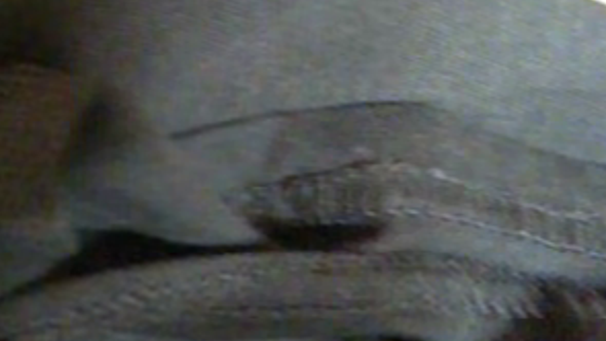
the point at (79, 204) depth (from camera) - 4.0 inches.
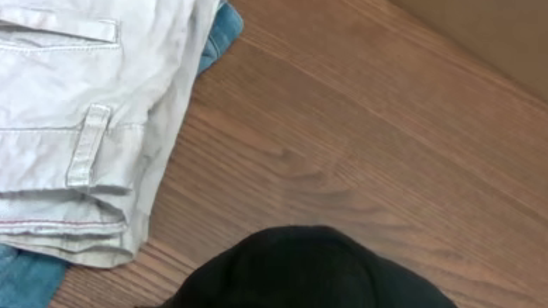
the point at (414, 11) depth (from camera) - 20.9 inches.
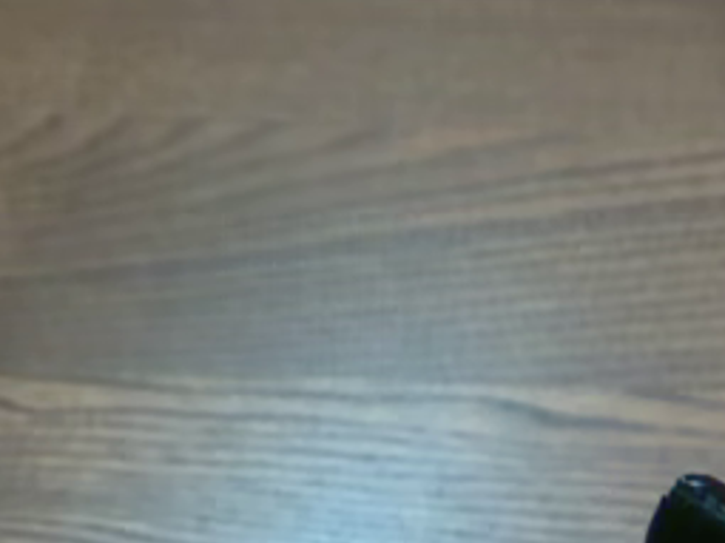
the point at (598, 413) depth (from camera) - 14.8 inches.
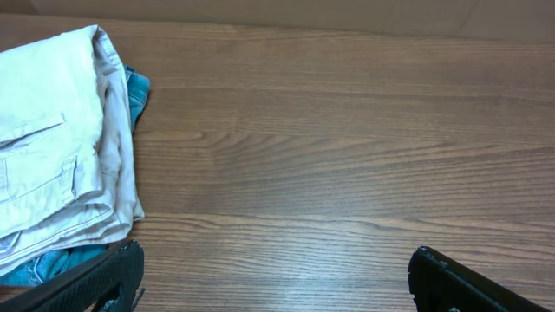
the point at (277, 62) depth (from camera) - 19.3 inches.
